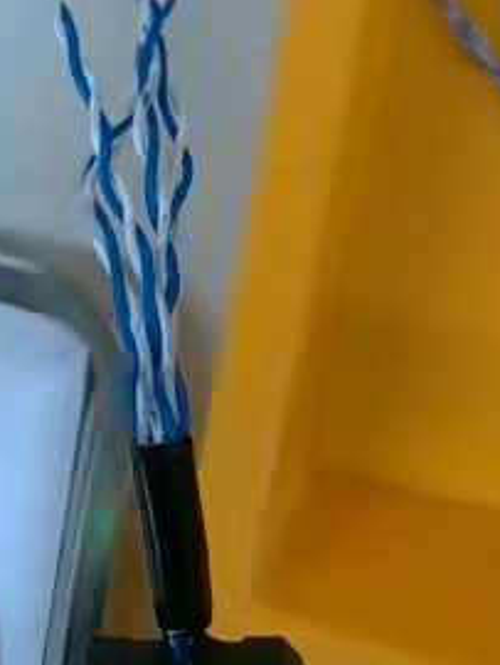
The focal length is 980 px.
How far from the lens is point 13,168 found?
0.917 ft

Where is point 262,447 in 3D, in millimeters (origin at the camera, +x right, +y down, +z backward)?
(3, 25, -224)

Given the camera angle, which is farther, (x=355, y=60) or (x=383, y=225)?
(x=383, y=225)

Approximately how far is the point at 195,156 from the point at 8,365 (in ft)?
0.293

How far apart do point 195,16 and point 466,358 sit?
0.121m

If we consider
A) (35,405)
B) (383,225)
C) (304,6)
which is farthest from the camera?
(35,405)

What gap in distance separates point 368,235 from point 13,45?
0.373ft

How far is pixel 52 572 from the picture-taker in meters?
0.323

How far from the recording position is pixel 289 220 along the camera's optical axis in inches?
8.04

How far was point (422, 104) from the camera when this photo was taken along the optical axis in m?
0.254

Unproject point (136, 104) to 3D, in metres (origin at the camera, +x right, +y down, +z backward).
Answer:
(-0.031, -0.063, -0.262)

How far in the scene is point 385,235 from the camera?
0.268m

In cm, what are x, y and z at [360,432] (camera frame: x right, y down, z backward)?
(3.2, 2.8, -29.1)

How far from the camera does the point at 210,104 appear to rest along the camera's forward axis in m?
0.265

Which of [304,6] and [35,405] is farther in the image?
[35,405]

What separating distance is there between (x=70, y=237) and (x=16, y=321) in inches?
1.27

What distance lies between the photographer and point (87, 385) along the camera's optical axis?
0.298 m

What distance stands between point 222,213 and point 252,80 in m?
0.039

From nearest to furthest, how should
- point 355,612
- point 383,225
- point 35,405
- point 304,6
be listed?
point 304,6 < point 355,612 < point 383,225 < point 35,405

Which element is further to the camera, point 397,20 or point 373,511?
point 373,511

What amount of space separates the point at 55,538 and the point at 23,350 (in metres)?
0.063

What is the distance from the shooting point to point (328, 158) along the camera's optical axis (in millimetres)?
198

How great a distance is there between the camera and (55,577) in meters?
0.324
